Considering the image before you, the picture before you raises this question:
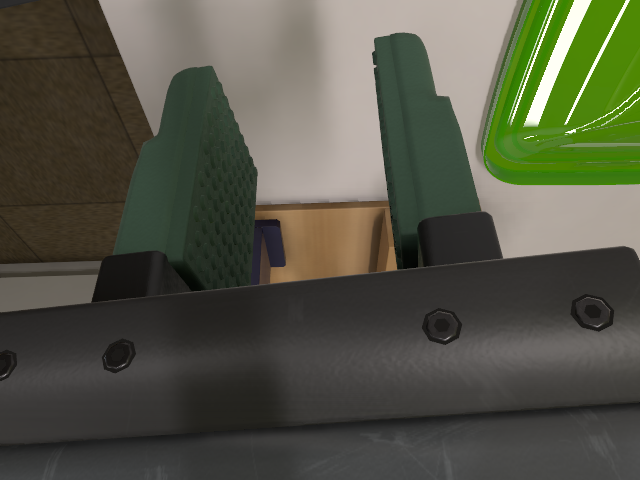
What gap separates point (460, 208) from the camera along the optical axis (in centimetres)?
8.0

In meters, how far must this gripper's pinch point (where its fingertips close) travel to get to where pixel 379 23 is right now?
0.113

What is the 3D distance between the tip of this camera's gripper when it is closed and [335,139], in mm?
150

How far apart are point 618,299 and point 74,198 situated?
1.619 m

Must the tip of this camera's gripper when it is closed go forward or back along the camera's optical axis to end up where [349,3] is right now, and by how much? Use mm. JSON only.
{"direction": "forward", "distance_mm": 83}

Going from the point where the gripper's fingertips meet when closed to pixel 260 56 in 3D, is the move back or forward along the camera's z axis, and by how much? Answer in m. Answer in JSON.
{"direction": "forward", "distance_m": 0.103}

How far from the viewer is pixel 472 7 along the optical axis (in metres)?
0.213

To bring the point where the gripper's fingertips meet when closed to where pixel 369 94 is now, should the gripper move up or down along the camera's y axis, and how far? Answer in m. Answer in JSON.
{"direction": "up", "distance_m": 0.040}

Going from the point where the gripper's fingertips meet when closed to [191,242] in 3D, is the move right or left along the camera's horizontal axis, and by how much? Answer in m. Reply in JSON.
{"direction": "left", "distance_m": 0.020}

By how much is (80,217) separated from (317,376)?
5.497ft

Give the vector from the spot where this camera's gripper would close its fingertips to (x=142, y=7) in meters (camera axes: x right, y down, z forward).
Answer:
(-0.070, -0.065, 0.083)

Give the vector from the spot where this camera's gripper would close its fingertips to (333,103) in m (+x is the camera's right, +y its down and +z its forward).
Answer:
(0.010, -0.037, 0.127)

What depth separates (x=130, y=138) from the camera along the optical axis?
129.3cm

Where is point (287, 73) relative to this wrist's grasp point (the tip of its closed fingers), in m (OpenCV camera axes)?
(-0.012, -0.047, 0.111)

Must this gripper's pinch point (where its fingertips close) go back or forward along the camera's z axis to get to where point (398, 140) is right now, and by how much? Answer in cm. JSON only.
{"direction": "back", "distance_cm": 3.6}

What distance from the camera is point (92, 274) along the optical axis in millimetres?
1741

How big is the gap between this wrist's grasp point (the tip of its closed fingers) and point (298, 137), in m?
0.148

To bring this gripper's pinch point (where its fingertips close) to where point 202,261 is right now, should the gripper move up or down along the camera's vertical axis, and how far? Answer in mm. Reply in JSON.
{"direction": "down", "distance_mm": 36}

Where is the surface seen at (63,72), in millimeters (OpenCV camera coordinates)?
(-569, -372, 1124)

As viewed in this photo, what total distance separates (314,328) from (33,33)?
1.222 meters
